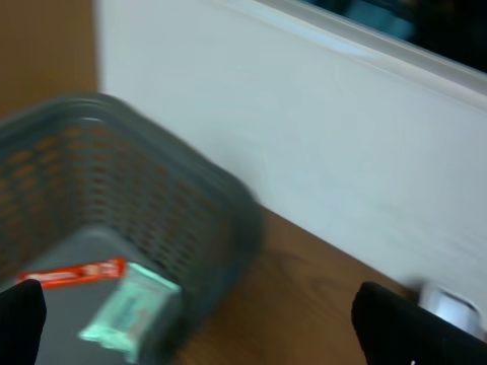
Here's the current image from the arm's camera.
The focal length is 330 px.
(1) In this frame, does nudging the grey basket near x=71, y=167 right put more distance between it and the gripper?
(A) No
(B) Yes
Solution: A
(2) Pick left or right: where is the pale green packet near x=121, y=323 relative to the gripper in the picture?
(A) left
(B) right
Solution: A
(3) Using the grey basket near x=71, y=167 as the anchor, which vertical direction in the image is the pale green packet near x=121, y=323? Pick up or down.
(A) up
(B) down
Solution: B
